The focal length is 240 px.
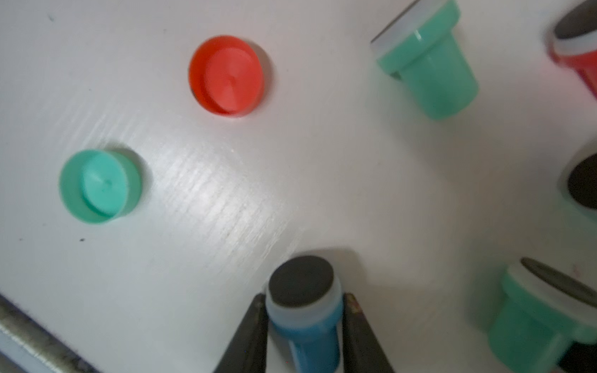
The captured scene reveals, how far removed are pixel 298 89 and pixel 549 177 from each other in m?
0.108

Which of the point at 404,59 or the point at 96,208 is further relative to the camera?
the point at 96,208

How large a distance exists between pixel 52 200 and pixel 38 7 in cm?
7.1

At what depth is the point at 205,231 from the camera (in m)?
0.101

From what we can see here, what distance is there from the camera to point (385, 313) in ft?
0.339

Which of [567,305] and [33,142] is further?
[33,142]

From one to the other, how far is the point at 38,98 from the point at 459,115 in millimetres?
169

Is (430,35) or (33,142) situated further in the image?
(33,142)

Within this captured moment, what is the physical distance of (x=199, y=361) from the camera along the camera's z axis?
10.8cm

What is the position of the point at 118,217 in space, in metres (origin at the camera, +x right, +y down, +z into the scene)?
(-0.072, 0.011, 0.097)

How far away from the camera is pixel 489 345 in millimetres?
94

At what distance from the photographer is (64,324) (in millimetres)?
108

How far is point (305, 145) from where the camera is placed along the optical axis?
0.316 feet

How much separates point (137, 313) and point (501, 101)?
17.1cm

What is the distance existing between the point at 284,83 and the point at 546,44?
4.11 inches

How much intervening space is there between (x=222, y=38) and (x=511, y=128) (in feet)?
0.386

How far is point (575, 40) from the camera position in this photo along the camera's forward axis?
72 millimetres

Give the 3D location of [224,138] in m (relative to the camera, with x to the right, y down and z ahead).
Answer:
(-0.030, -0.018, 0.097)

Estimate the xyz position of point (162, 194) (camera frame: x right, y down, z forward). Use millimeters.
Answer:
(-56, 3, 100)

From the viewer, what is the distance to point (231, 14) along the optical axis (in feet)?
0.300

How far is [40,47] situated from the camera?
9.5 cm
